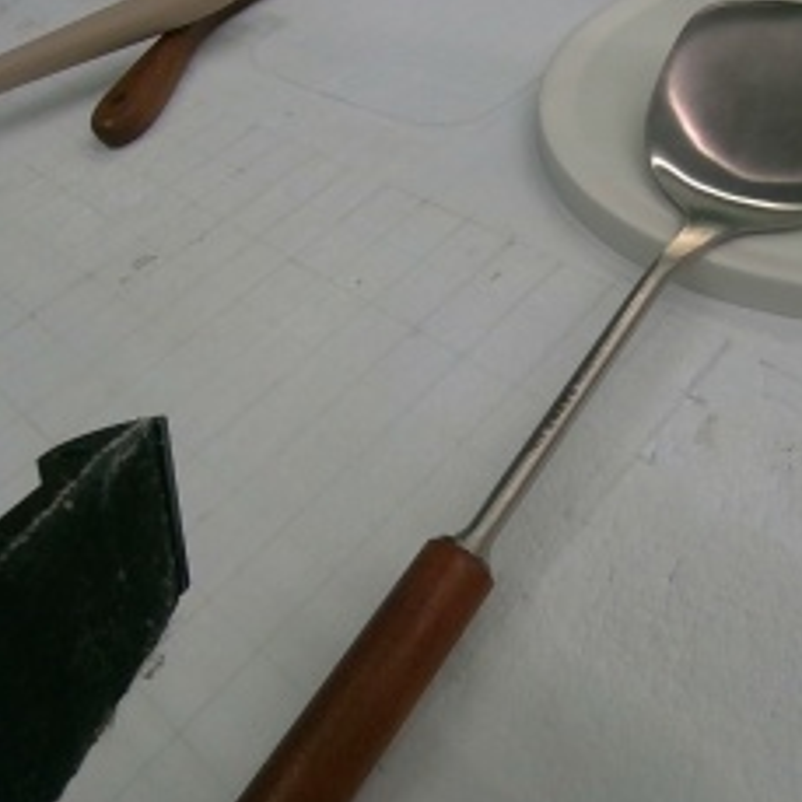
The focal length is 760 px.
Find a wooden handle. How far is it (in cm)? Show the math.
Pixel: (316, 768)
Endpoints: (329, 680), (397, 729)
Size in pixels = sqrt((397 - 329)**2 + (729 - 680)**2) = 84 px
Real size ~ 1.6 cm
Depth = focal length * real size / size in pixels = 760 * 1.6 / 84 = 14.5 cm
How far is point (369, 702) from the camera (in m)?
0.144
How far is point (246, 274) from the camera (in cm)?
25.9
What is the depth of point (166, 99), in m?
0.334
